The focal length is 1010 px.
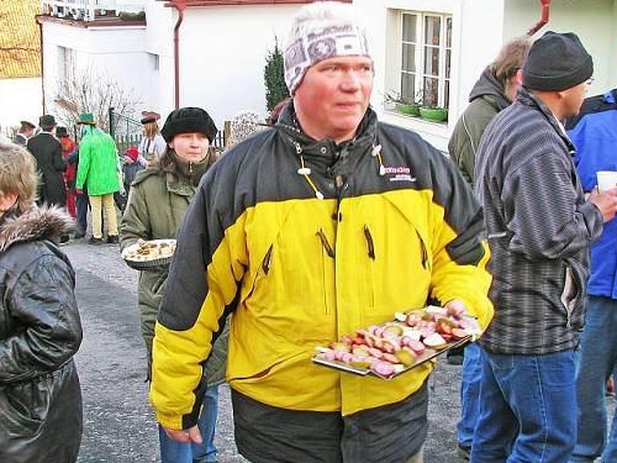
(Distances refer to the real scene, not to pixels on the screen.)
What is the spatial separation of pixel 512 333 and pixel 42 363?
1815 mm

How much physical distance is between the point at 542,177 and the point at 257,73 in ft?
79.4

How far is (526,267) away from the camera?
4038 mm

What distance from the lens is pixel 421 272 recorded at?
10.1 feet

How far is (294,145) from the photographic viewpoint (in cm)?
303

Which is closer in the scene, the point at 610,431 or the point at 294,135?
the point at 294,135

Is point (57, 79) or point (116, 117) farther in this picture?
point (57, 79)

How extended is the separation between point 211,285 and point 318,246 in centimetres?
38

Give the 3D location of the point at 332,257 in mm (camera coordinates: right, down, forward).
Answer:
(70, 75, 2930)

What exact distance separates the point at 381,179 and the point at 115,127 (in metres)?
23.2

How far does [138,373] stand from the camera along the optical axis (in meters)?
7.37

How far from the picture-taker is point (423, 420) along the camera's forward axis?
328 cm

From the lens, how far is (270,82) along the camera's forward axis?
84.0 ft

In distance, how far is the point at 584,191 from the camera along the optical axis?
4434mm

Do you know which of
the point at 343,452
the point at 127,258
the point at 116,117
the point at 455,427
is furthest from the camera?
the point at 116,117

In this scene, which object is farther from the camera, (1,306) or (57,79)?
(57,79)

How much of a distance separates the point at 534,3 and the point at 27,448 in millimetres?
13030

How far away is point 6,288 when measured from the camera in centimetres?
364

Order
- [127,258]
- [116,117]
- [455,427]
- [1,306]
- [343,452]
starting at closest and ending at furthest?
1. [343,452]
2. [1,306]
3. [127,258]
4. [455,427]
5. [116,117]

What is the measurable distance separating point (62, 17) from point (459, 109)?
61.6 feet

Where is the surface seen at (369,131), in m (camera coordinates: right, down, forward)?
(0.18, -0.30, 3.05)

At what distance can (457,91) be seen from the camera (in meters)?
16.4

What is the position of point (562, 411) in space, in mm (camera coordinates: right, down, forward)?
(1005, 714, 3997)
